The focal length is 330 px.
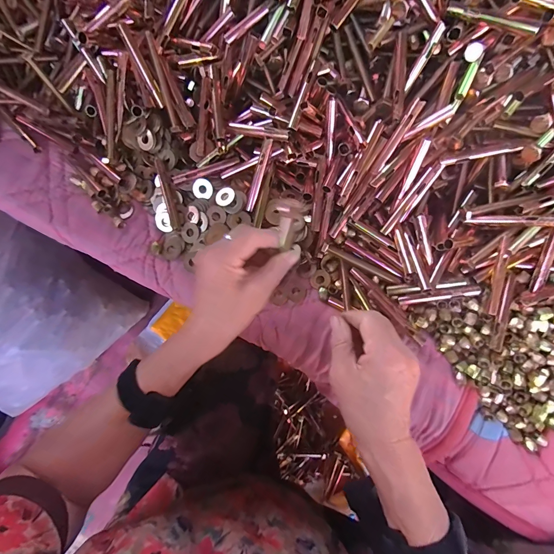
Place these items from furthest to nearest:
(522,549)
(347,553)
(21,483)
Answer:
(347,553) → (522,549) → (21,483)

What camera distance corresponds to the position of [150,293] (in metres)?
0.90

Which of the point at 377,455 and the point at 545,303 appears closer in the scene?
the point at 377,455

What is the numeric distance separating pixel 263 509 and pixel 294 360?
180 millimetres

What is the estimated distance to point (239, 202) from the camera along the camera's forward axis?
1.285 ft

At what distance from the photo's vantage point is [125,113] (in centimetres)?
39.4

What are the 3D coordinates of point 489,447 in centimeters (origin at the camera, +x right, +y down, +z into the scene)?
(23.6, 19.0, 36.0)

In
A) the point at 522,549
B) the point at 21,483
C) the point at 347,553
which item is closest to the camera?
the point at 21,483

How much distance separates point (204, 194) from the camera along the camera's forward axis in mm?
406

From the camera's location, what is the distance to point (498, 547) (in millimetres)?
358

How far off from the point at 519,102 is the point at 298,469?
0.76 m

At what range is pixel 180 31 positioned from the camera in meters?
0.39

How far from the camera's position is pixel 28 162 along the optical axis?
41.2 centimetres

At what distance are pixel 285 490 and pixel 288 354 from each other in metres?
0.21

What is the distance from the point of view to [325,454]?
0.74 metres

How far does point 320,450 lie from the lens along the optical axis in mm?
744

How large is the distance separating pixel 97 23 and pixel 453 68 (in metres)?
0.38

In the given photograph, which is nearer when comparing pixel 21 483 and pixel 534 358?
pixel 21 483

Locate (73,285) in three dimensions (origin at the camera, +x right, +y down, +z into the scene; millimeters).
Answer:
(-432, 18, 686)

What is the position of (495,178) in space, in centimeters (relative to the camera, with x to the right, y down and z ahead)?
(24.6, -11.0, 37.2)

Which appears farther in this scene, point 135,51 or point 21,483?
point 135,51

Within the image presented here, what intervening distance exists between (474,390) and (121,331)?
0.72 m

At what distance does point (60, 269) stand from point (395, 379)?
2.248ft
